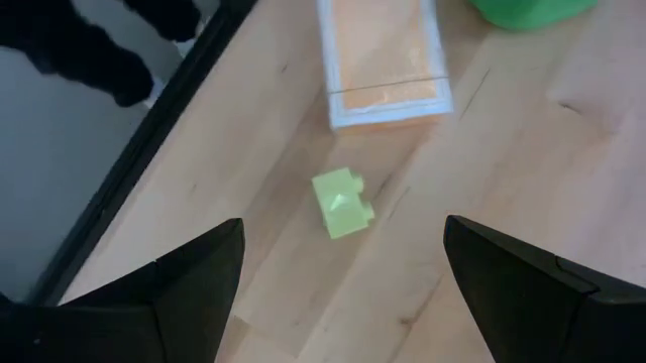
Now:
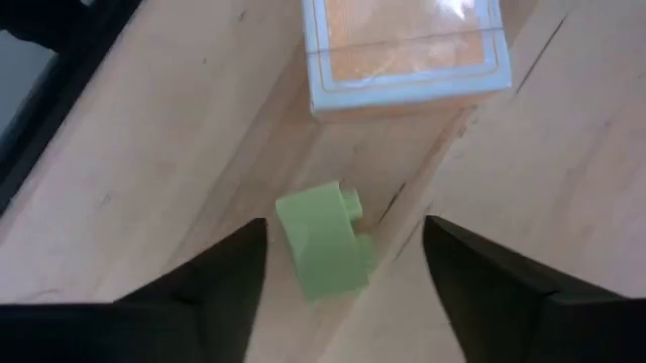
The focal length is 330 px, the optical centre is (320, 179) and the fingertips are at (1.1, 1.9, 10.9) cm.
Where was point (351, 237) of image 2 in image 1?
[358, 202]
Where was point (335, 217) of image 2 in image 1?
[348, 189]
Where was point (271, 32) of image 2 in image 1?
[302, 79]
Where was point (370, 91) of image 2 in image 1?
[368, 115]
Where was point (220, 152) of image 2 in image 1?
[271, 155]
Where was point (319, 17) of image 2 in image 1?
[335, 70]
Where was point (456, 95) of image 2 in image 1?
[420, 116]
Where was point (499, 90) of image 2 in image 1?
[446, 113]
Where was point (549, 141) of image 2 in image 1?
[481, 147]
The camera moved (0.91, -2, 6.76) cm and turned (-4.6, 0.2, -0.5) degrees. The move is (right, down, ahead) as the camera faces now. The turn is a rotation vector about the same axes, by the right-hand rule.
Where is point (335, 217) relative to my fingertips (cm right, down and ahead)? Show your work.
In image 1: (348, 189)
Lens distortion: small
With the camera's turn undone = (348, 189) rotated by (4.6, -0.2, 0.5) degrees = (347, 163)
Shift in y = 163 - 217 = -54 px
Pixels from centre = 163 - 179 = -16 px
Depth = (focal length × move down - pixels from centre × move ahead) / shift = (330 × (-2) - (-16) × 6.76) / (-54) = (-660 - (-108.16)) / (-54) = -551.84 / (-54) = 10.2 cm
Right of the camera = (x - centre x) × depth / focal length = (335 - 320) × 10.2 / 330 = 0.5 cm
Down from the camera = (y - centre y) × depth / focal length = (217 - 179) × 10.2 / 330 = 1.2 cm
Offset = (right, down, depth) - fingertips = (0.5, 1.2, 10.2) - (1.1, 1.9, 10.9) = (-0.6, -0.7, -0.7) cm
Is that point where the fingertips would close? yes
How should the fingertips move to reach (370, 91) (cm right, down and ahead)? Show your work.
In image 1: (368, 115)
Lens distortion: small
With the camera's turn undone = (368, 115) rotated by (4.6, -0.2, 0.5) degrees = (368, 87)
Shift in y = 87 - 91 = -4 px, too small to triangulate
Estimated depth ≈ 10.9 cm
Right of the camera = (x - centre x) × depth / focal length = (370 - 320) × 10.9 / 330 = 1.7 cm
Down from the camera = (y - centre y) × depth / focal length = (91 - 179) × 10.9 / 330 = -2.9 cm
Offset = (right, down, depth) - fingertips = (1.7, -2.9, 10.9) - (1.1, 1.9, 10.9) = (0.6, -4.8, 0.0) cm
Is that point where the fingertips would close? no
